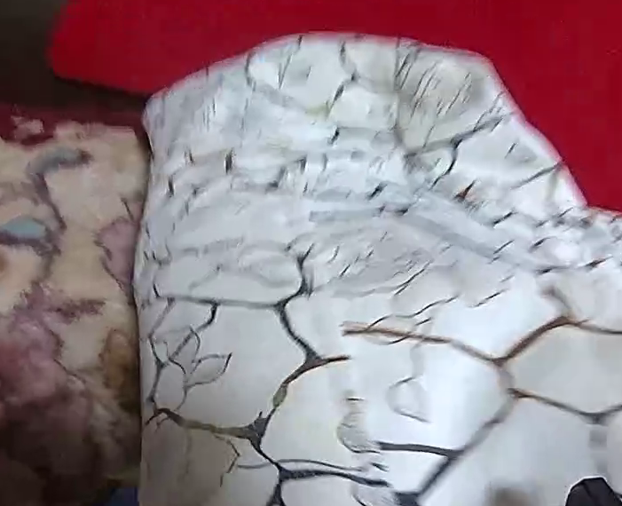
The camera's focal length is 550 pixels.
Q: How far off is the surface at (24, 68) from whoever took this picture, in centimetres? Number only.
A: 38.7
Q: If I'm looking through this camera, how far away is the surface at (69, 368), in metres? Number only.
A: 0.191
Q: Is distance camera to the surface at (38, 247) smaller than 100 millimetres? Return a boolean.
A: false
